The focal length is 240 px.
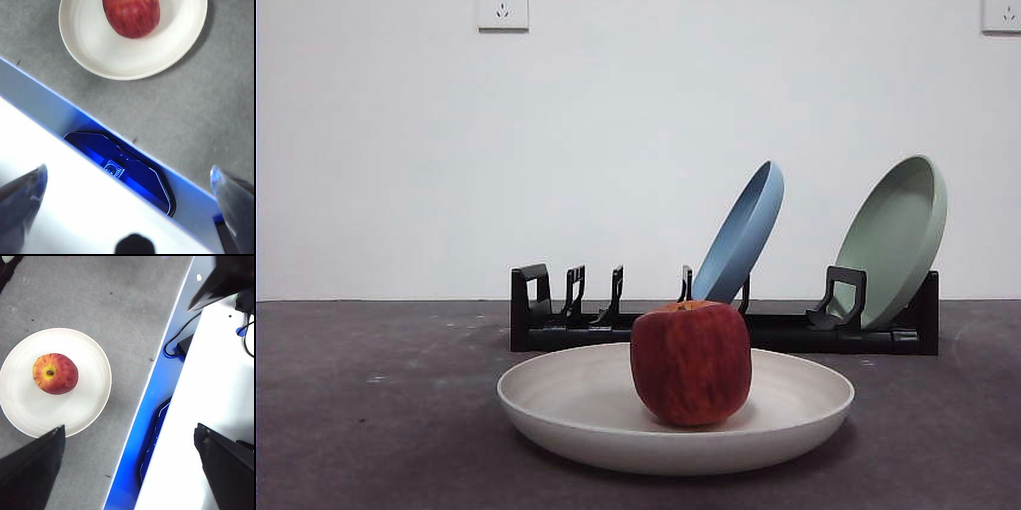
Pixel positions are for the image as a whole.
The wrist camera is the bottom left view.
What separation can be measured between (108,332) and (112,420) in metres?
0.170

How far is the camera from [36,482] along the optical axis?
9.8cm

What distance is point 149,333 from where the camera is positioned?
0.463m

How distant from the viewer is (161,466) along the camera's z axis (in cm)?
39.6

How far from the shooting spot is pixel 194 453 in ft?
1.311

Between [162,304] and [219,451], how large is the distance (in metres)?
0.418

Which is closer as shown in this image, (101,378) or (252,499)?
(252,499)

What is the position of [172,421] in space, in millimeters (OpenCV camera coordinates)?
(79, 67, 412)

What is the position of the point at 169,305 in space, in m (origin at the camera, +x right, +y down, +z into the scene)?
(0.083, -0.153, 0.474)

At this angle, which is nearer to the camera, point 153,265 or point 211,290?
point 211,290

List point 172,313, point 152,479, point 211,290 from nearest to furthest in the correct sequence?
point 211,290, point 152,479, point 172,313

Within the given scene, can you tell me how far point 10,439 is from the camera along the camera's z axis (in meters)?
0.427

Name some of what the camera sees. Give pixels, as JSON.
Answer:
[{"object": "bright blue strip", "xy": [154, 408]}]

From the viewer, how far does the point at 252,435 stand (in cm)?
40.5

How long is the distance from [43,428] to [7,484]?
1.173 ft

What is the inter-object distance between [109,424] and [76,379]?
0.099m

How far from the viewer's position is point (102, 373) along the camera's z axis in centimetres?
43.9

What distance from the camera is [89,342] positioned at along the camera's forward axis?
446mm
